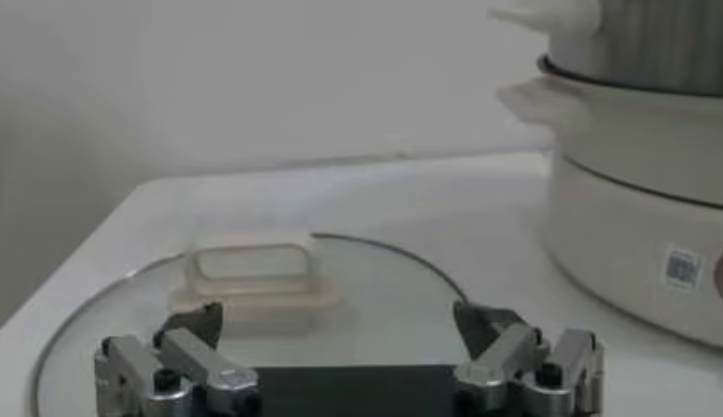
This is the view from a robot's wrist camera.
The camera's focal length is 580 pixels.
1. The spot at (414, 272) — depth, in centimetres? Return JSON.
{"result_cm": 45.0}
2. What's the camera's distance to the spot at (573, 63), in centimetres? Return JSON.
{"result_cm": 37.2}
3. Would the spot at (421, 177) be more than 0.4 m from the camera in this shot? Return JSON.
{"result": true}
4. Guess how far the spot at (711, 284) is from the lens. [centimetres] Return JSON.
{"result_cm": 32.6}
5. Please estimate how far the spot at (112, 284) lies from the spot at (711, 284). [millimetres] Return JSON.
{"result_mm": 410}
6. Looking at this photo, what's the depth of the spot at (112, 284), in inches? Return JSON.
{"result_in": 17.9}
